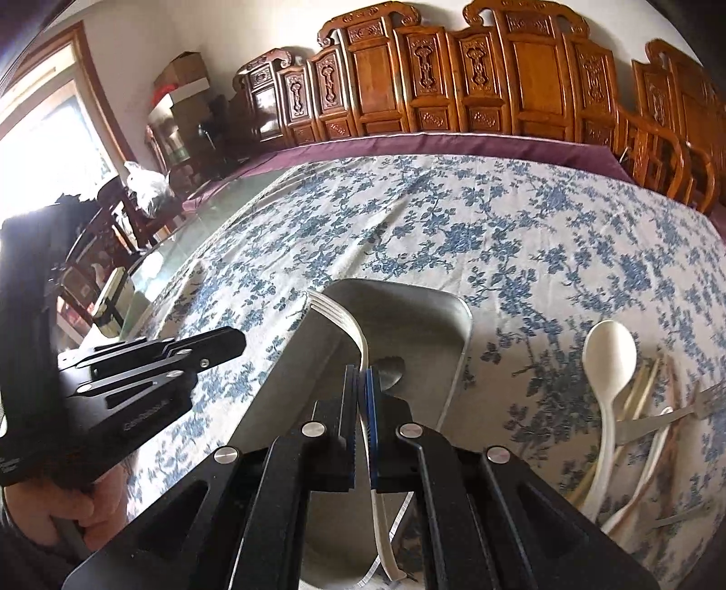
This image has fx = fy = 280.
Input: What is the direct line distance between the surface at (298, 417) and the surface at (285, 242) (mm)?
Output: 281 millimetres
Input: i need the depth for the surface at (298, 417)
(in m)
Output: 0.216 metres
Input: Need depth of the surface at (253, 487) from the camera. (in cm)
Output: 6.2 centimetres
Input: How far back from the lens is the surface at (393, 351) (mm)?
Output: 236 millimetres
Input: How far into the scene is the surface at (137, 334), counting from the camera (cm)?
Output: 37.3 centimetres
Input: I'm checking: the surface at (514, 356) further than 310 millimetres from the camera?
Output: no
